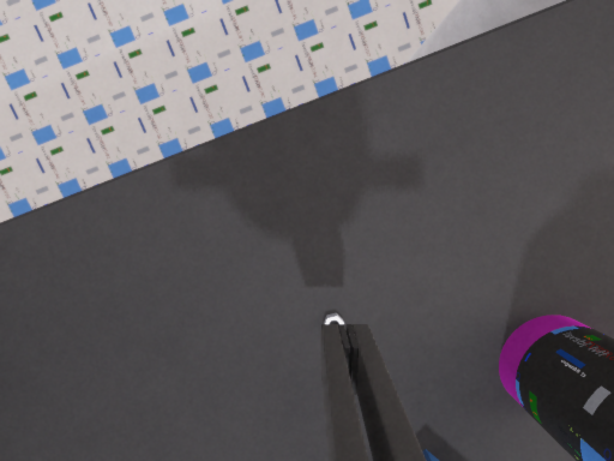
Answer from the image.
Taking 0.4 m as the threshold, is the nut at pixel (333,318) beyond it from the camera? no
